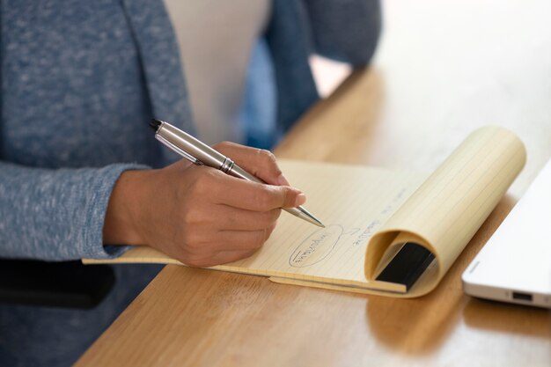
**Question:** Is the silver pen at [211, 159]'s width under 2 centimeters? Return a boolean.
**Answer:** True

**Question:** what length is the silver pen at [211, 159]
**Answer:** 13 centimeters

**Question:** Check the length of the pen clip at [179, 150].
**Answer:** 4 centimeters

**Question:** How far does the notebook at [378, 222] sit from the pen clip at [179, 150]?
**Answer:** 14 centimeters

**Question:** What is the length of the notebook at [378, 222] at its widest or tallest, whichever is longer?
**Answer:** 28 centimeters

